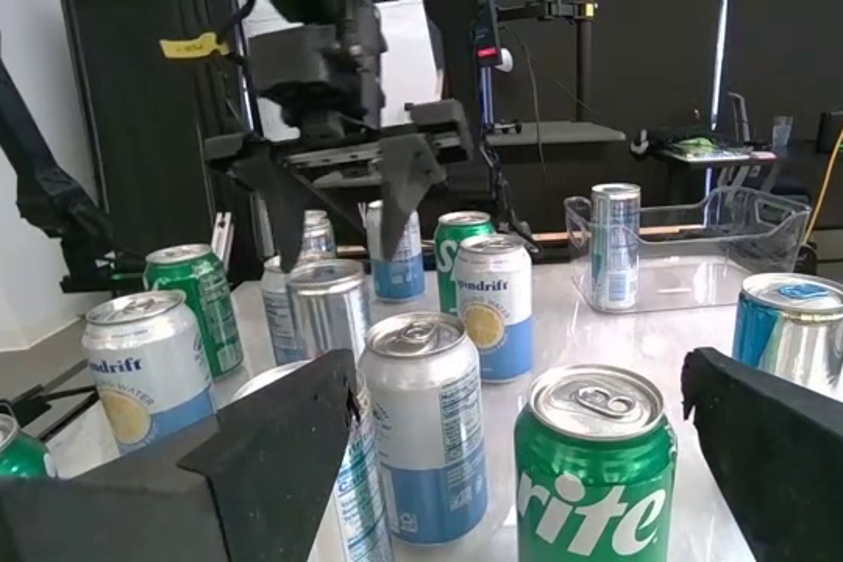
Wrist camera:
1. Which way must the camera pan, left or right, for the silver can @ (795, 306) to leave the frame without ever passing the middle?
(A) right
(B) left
(B) left
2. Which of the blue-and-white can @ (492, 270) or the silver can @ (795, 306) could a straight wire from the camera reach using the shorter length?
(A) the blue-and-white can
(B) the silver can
(B) the silver can
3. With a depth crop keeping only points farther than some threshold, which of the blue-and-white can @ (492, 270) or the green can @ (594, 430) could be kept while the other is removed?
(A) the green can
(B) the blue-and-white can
(B) the blue-and-white can
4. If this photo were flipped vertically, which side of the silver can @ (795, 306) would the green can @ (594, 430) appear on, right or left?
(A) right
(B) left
(B) left
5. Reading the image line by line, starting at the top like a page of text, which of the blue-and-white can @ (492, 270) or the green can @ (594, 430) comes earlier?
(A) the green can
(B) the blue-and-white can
(B) the blue-and-white can
